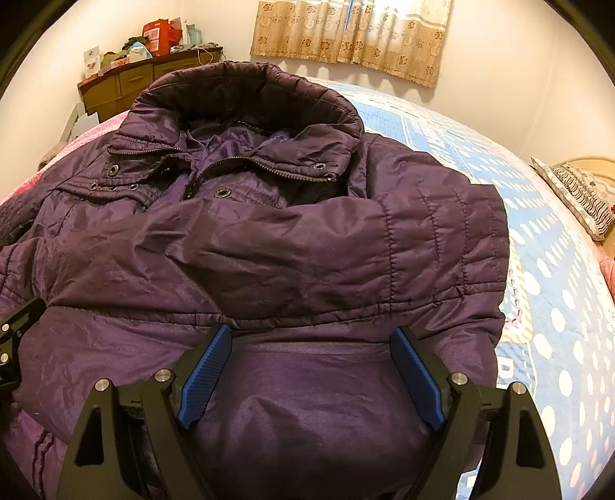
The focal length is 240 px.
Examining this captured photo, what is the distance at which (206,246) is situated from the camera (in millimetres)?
96

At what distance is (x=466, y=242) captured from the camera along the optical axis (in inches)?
3.98

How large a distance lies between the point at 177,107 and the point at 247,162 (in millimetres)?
149

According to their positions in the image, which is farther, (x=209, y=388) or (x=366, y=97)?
(x=366, y=97)

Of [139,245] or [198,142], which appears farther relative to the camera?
[198,142]

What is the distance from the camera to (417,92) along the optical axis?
1242 millimetres

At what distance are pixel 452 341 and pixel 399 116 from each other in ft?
1.891

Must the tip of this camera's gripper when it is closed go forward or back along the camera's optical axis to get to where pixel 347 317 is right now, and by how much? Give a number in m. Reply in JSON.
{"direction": "back", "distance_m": 0.026}

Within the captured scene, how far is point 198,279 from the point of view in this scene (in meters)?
0.099

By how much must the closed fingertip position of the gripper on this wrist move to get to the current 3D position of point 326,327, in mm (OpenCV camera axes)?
(6, -8, -26)

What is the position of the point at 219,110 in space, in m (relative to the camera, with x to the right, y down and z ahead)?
(-0.108, -0.181, 0.221)

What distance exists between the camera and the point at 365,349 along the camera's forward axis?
0.103 m

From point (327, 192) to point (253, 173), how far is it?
5.5 centimetres

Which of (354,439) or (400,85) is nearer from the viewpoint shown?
(354,439)

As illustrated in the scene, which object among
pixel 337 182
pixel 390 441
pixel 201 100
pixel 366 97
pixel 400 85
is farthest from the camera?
pixel 400 85

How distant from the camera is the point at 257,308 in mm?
101

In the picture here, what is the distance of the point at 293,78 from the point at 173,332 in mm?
235

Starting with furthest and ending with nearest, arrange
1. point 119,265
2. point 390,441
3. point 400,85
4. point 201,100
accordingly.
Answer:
1. point 400,85
2. point 201,100
3. point 119,265
4. point 390,441

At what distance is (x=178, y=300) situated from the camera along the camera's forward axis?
0.097 m

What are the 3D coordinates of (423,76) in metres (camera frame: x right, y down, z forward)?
(0.772, -1.292, 1.101)

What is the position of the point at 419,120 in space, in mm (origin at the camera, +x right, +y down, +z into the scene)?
(297, -395, 512)

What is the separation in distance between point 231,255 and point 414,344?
8.5 centimetres

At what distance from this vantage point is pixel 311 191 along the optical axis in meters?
0.150

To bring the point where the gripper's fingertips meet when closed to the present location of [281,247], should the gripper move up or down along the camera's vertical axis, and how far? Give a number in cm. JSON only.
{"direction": "up", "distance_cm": 4.3}

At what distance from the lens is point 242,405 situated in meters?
0.080

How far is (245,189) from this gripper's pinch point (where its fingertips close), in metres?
0.100

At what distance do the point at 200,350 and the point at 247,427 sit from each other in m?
0.036
